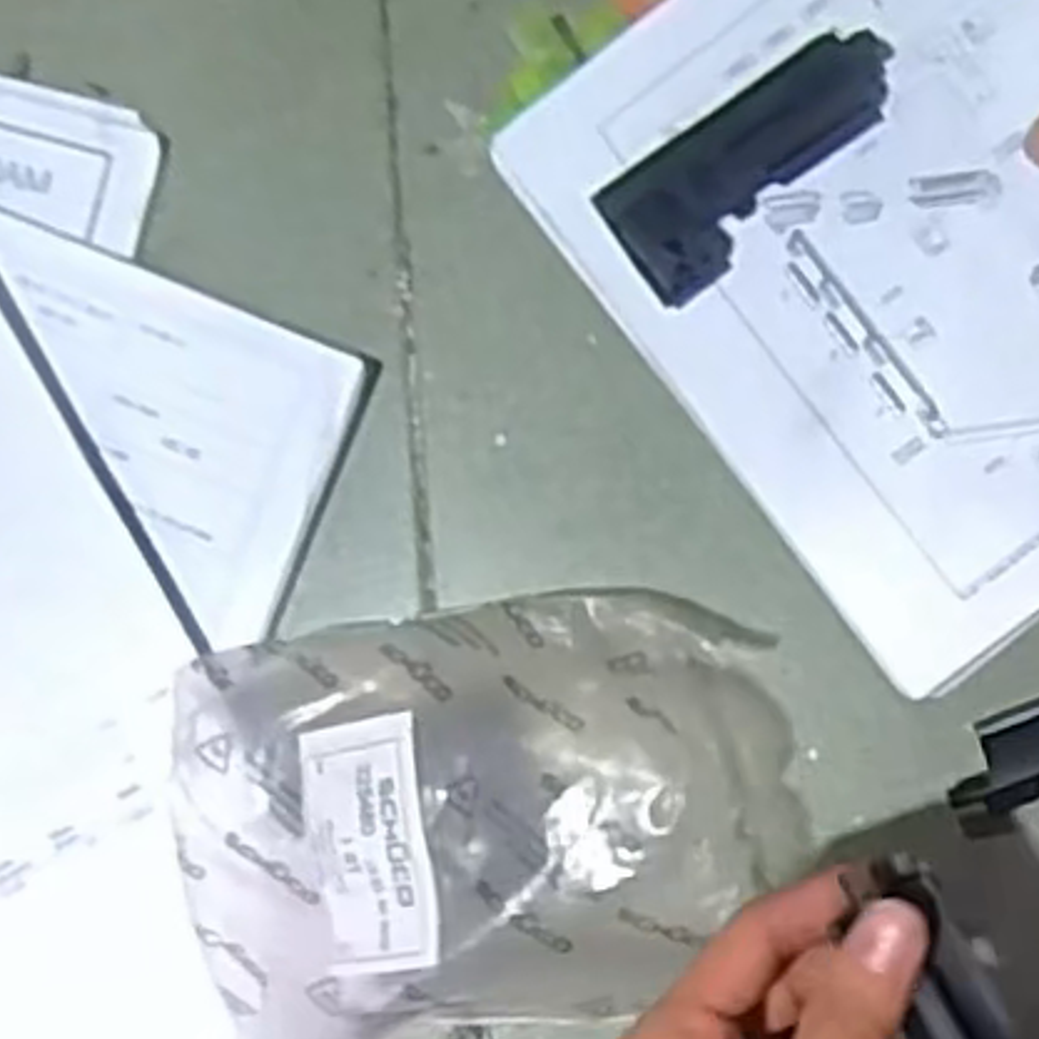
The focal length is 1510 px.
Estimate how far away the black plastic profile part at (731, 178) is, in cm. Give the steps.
Edge pixels: (623, 250), (893, 51)
Physical size ~ 9.7 cm
Size in pixels = sqrt((893 - 623)**2 + (250 - 51)**2) = 335 px
Distance from the camera = focal length * physical size / size in pixels = 1510 * 9.7 / 335 = 43.7 cm
